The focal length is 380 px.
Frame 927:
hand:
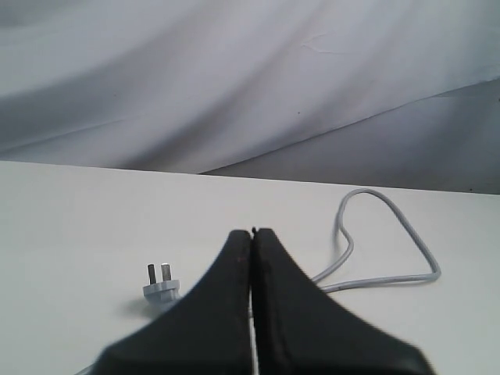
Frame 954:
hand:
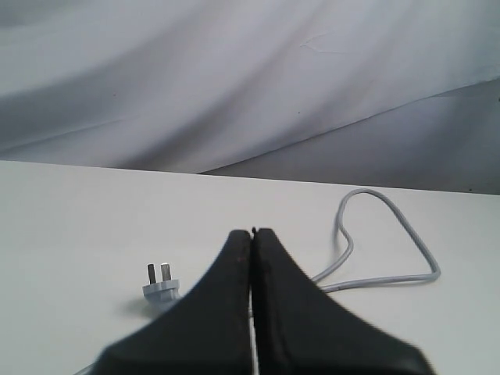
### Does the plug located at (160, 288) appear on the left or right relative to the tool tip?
left

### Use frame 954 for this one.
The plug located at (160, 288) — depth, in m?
0.382m

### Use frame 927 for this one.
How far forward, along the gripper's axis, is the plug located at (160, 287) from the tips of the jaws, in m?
0.217m

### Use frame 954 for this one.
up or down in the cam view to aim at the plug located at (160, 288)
down

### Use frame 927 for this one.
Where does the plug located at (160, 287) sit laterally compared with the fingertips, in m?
0.089m to the left

